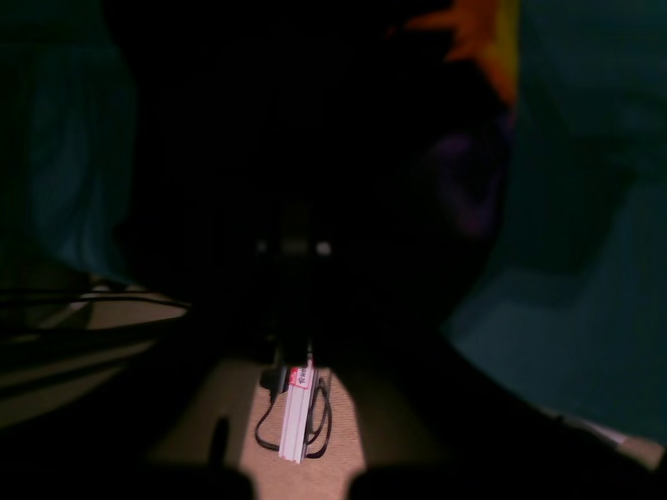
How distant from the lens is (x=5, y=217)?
298 mm

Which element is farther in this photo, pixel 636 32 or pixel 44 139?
pixel 44 139

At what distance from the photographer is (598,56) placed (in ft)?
0.597

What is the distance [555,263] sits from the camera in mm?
181

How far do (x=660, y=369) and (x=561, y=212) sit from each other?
7.7cm

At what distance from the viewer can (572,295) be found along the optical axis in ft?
0.586

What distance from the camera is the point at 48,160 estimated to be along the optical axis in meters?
0.283

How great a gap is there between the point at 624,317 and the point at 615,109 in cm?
9.2

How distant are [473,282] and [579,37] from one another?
0.408ft

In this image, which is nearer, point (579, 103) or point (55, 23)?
point (579, 103)

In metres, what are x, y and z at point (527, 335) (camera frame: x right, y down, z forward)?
(0.089, 0.039, 0.183)

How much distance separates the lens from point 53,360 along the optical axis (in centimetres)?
28.4

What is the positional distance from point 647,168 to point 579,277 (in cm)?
5.4

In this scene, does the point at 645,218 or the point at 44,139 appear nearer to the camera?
the point at 645,218

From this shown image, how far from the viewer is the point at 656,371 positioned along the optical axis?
0.170 meters

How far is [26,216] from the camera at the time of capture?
0.953 ft

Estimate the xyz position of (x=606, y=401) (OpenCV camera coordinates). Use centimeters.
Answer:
(11.8, 6.6, 17.4)

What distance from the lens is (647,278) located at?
172 mm

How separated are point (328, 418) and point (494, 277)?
876 mm

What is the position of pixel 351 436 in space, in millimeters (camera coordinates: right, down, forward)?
(41, 459, 940)

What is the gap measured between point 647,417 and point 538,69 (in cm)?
16.2
